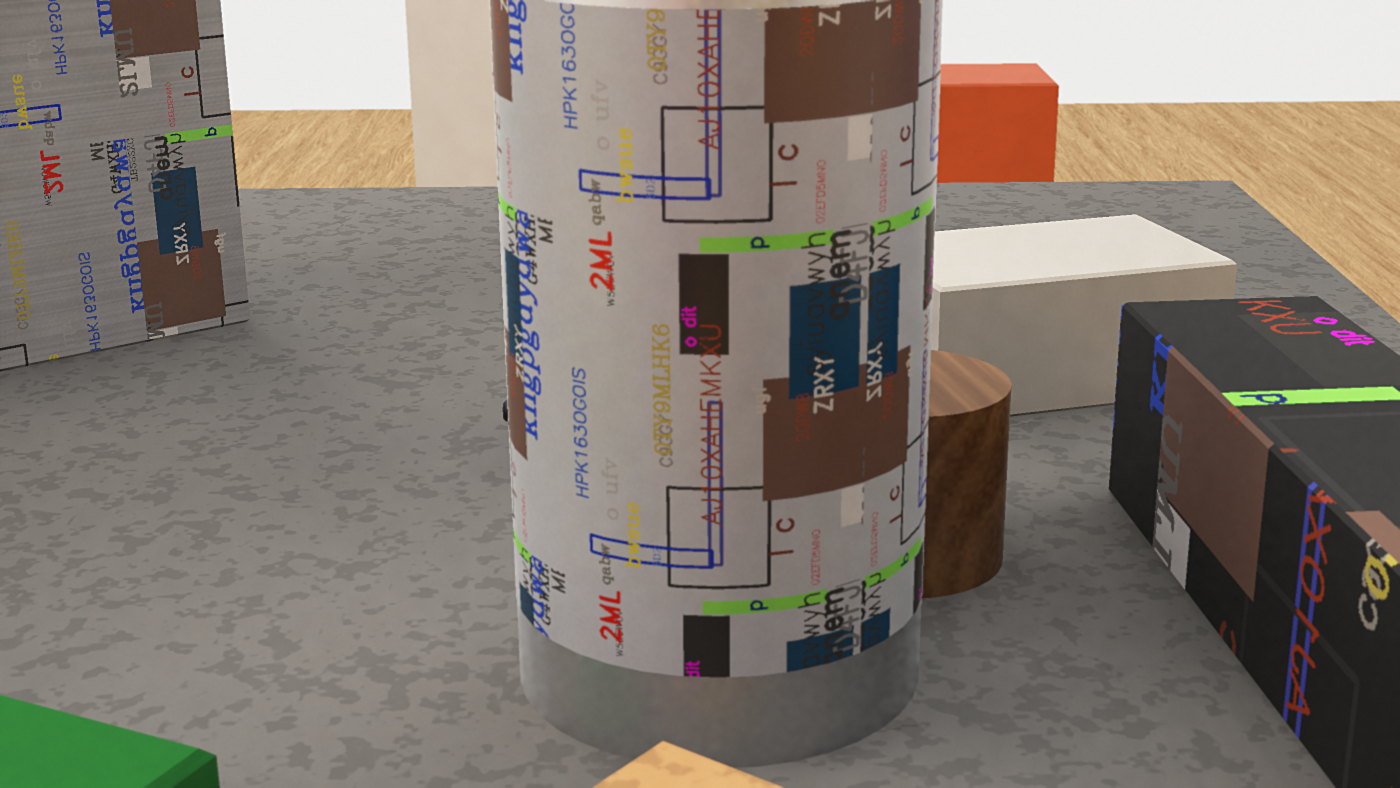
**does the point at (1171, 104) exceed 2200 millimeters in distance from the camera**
yes

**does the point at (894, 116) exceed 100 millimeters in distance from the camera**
yes

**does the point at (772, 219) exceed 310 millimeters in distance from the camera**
no

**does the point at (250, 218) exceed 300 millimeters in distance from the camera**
yes

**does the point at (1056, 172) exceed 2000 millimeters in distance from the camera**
yes

